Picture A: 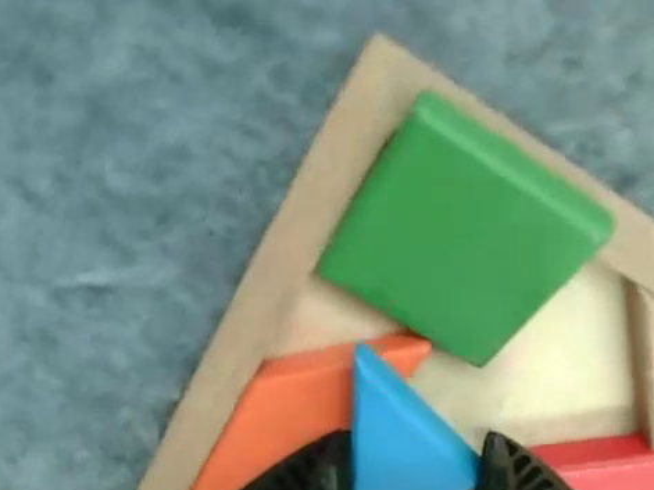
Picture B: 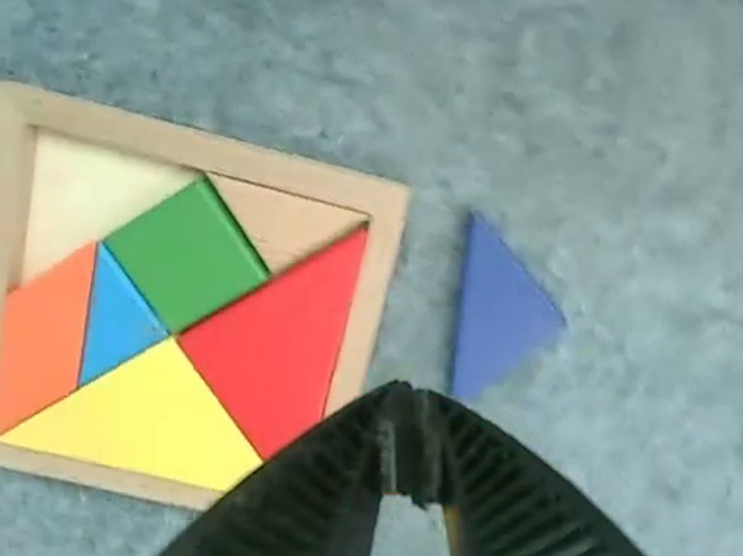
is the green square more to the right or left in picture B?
left
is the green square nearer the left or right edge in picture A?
right
